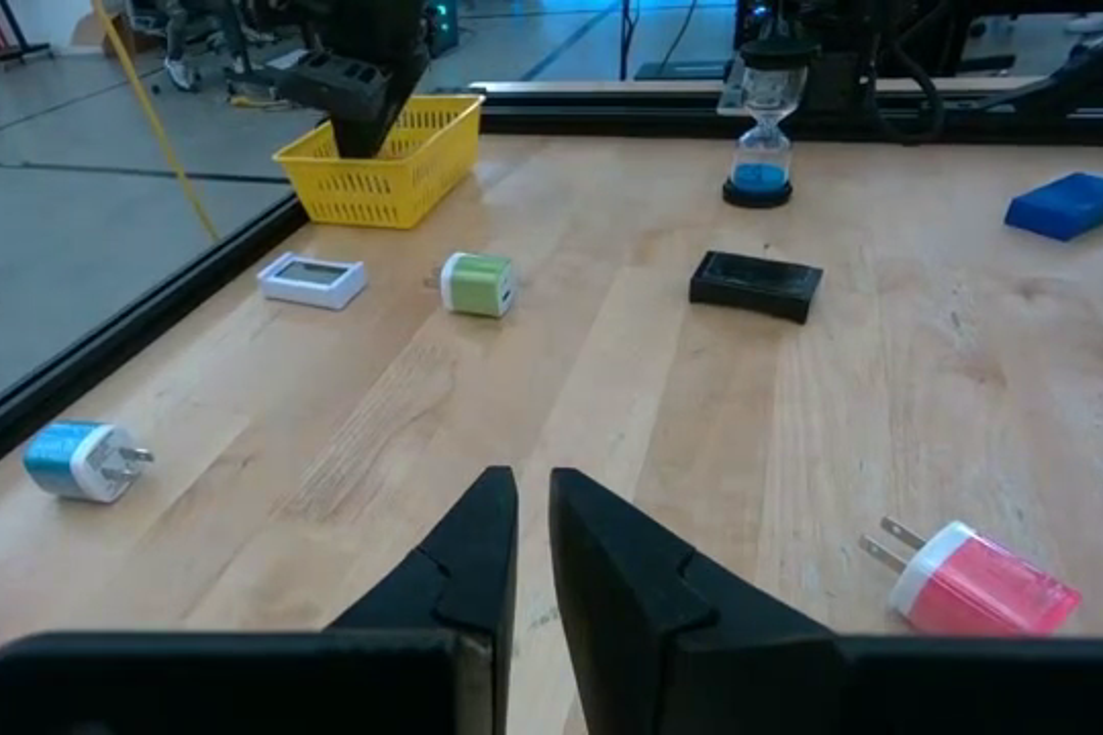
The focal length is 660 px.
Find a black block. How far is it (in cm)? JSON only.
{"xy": [754, 284], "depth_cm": 34.7}
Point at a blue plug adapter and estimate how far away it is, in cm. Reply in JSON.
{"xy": [82, 460], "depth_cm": 27.8}
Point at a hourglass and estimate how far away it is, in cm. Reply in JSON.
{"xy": [758, 141], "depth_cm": 44.4}
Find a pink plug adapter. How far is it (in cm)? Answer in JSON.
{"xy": [979, 578], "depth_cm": 18.8}
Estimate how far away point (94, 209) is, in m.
3.00
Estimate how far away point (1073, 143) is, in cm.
46.4
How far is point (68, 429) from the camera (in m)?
0.29
